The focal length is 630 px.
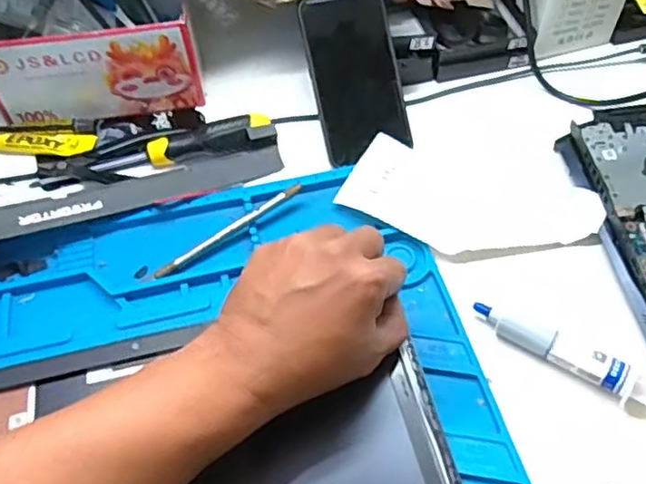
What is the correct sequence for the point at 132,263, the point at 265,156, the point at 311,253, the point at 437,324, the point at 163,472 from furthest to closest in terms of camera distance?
the point at 265,156, the point at 132,263, the point at 437,324, the point at 311,253, the point at 163,472

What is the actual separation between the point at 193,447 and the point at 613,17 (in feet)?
1.830

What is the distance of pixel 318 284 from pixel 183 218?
0.635ft

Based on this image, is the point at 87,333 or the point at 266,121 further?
the point at 266,121

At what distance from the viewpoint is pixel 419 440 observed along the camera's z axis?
0.395 metres

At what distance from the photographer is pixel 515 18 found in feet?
2.042

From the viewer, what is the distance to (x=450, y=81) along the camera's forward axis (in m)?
0.604

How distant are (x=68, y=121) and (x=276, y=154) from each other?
0.192 meters

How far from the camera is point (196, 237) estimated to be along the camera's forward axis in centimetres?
50.6

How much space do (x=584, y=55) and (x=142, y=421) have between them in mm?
549

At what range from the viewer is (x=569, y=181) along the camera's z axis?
51.6cm

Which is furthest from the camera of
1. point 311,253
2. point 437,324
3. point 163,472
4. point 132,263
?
point 132,263

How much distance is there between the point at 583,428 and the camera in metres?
0.405

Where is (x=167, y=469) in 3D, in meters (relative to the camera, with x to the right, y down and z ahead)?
(-0.077, 0.114, 0.328)

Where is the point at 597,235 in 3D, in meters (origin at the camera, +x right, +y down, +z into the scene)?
(0.214, -0.005, 0.478)

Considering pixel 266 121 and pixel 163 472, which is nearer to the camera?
pixel 163 472

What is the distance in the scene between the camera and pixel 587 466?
39.1 centimetres

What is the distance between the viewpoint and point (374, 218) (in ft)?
1.625

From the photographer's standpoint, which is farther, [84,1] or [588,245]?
[84,1]

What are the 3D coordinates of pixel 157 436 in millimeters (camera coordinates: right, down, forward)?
(-81, 96, 323)

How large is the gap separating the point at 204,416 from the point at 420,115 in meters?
0.580

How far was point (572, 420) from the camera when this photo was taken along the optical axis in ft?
1.340

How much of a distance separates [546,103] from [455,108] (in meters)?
0.129
